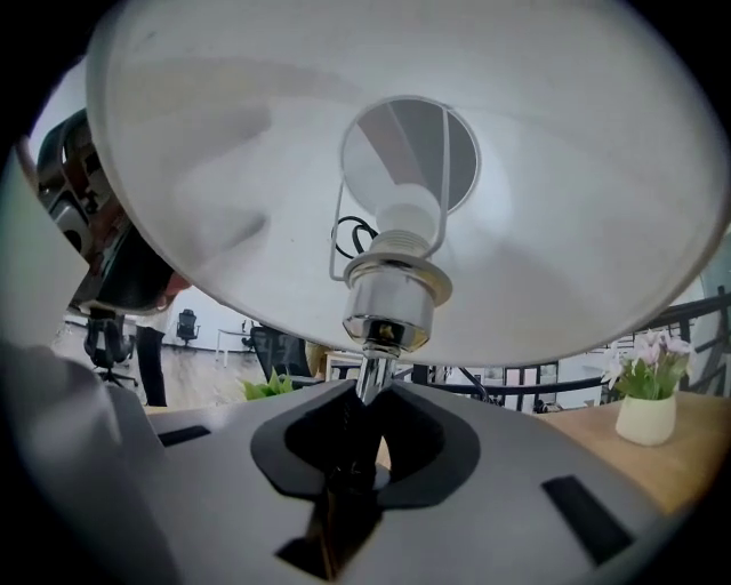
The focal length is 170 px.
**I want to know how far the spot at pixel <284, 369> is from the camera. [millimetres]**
Its depth is about 1123 millimetres.

